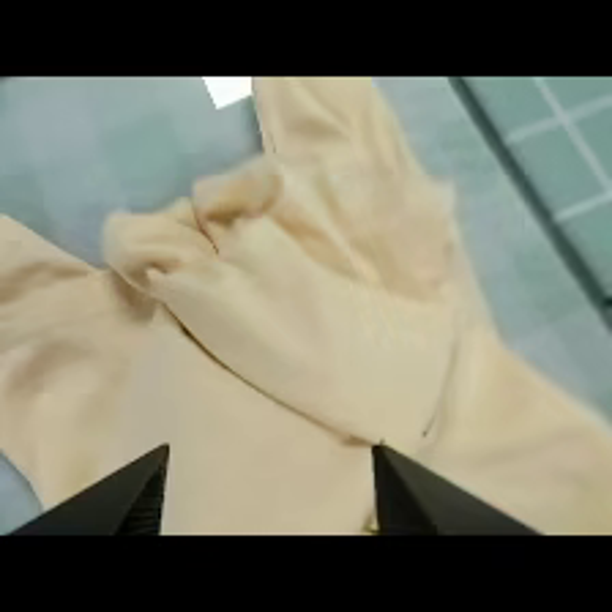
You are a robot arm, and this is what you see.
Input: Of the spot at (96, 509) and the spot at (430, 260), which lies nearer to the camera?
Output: spot at (96, 509)
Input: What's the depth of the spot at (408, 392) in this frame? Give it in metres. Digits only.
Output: 0.315
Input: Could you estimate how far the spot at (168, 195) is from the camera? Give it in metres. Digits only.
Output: 0.355
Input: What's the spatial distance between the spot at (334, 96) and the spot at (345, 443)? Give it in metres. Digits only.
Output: 0.193
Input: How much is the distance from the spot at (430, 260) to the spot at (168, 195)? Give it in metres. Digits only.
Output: 0.150
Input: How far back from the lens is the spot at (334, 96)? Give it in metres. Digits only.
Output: 0.352
